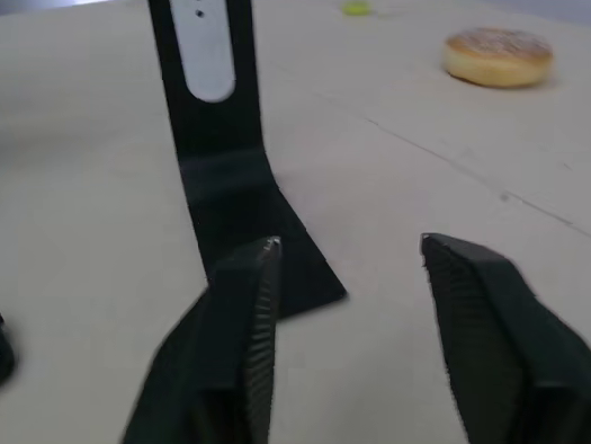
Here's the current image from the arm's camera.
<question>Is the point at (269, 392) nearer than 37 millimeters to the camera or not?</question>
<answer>no</answer>
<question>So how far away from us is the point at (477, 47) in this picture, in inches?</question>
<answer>roughly 14.7 inches</answer>
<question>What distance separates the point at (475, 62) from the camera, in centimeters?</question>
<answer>roughly 37.1 centimeters</answer>
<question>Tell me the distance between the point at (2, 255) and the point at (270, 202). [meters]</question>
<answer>roughly 0.132 meters</answer>
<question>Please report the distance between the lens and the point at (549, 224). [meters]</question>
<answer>roughly 0.229 meters</answer>
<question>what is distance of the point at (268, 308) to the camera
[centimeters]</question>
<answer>roughly 8.0 centimeters</answer>
